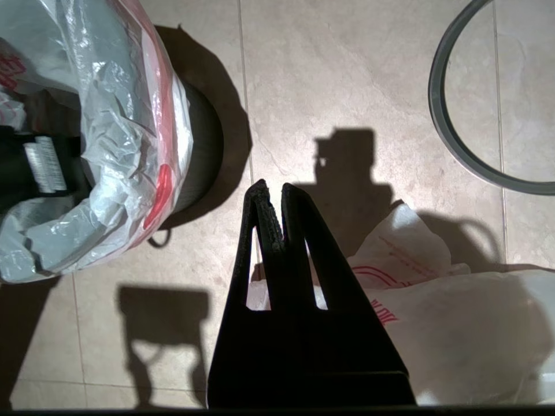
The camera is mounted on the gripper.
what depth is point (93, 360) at Roughly 0.559 m from the viewpoint.
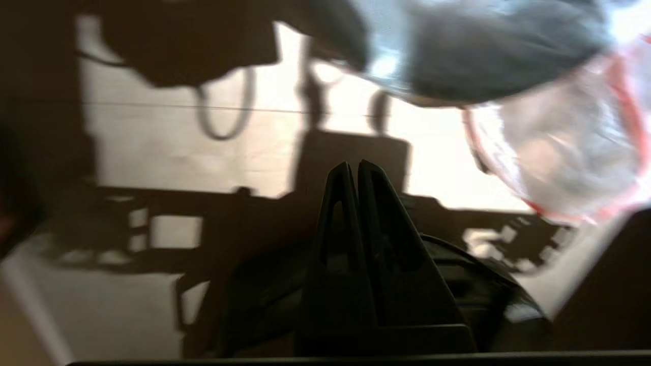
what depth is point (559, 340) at Roughly 0.849 m from the viewpoint.
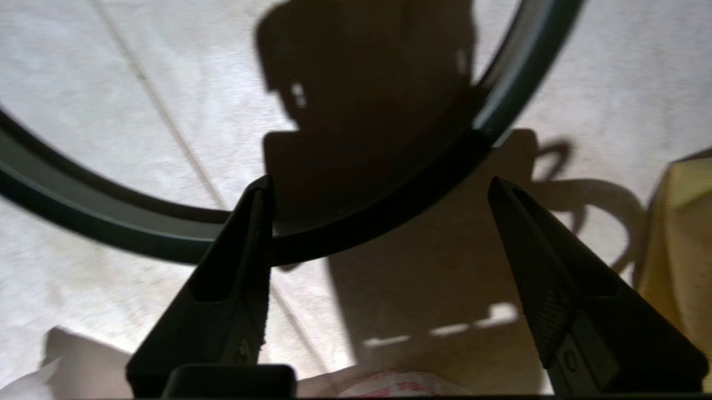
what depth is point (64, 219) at Roughly 0.146 m from the viewpoint.
